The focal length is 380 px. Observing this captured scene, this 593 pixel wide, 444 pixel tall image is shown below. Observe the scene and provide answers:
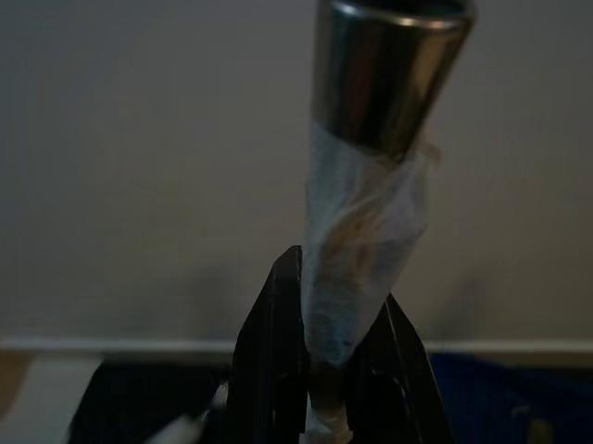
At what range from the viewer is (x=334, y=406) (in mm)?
76

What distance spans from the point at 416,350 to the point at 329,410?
22mm

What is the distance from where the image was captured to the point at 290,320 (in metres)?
0.069

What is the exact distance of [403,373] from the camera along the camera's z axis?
64mm

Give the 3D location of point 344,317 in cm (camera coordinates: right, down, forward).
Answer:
(0.7, 1.6, 6.2)

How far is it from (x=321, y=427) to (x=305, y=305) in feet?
0.109

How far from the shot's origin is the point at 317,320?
6.2 centimetres

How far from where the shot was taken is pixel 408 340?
0.070 m

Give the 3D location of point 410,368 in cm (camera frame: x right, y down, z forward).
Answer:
(1.9, 2.5, 6.5)

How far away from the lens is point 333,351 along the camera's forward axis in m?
0.066

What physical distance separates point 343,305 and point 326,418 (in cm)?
3.2

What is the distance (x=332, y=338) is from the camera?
64 millimetres

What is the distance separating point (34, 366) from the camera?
85.5cm

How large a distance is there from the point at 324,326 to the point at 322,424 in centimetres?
2.9

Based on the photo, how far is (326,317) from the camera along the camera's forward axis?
0.062 metres

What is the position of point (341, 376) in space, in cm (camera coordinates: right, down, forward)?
(0.8, 2.9, 7.0)
